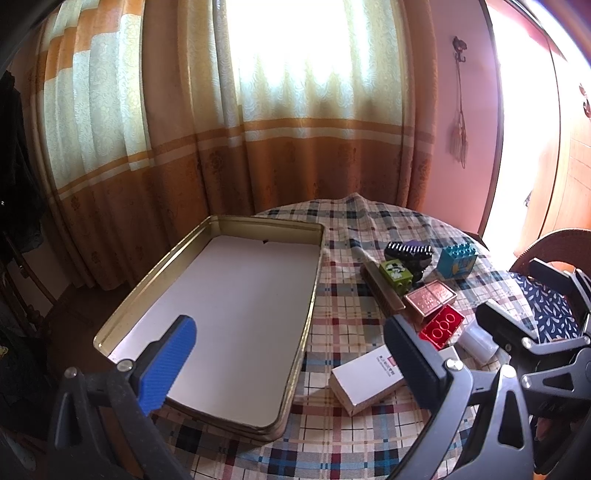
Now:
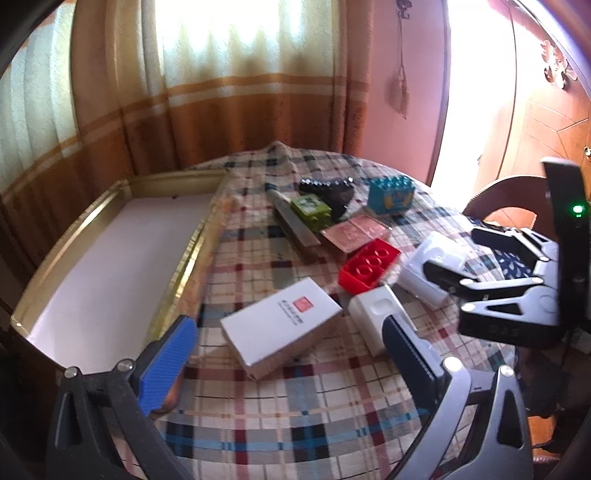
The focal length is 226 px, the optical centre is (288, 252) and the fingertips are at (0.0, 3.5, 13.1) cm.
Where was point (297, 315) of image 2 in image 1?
[390, 369]
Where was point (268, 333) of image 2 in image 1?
[368, 381]
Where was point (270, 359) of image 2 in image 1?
[368, 401]
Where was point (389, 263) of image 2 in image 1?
[455, 327]
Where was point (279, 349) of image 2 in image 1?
[376, 394]
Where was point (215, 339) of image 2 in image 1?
[317, 382]
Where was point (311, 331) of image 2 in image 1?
[399, 380]
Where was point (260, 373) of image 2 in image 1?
[357, 410]
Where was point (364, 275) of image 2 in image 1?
[437, 337]
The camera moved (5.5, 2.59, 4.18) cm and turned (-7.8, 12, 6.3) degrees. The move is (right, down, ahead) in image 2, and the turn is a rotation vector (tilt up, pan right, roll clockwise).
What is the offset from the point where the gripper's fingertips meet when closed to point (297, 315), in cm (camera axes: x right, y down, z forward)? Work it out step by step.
In image 1: (390, 369)
Lens distortion: too large to triangulate
Estimated depth ≈ 14.8 cm
Right of the camera ≈ 0.6 cm
Down from the camera ≈ 4.3 cm
From the fingertips = (right, down, depth) - fingertips = (0.6, 4.3, 14.8) - (0.0, 3.5, 13.1) = (0.6, 0.8, 1.7) cm
Would the fingertips close on that exact spot? maybe
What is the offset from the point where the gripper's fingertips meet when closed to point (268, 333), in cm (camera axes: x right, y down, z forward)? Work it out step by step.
In image 1: (368, 381)
Lens distortion: too large to triangulate
Estimated depth ≈ 13.8 cm
Right of the camera ≈ -1.3 cm
Down from the camera ≈ 5.2 cm
From the fingertips = (right, down, depth) - fingertips = (-1.3, 5.2, 13.8) - (0.0, 3.5, 13.1) = (-1.3, 1.7, 0.7) cm
Would the fingertips close on that exact spot? no
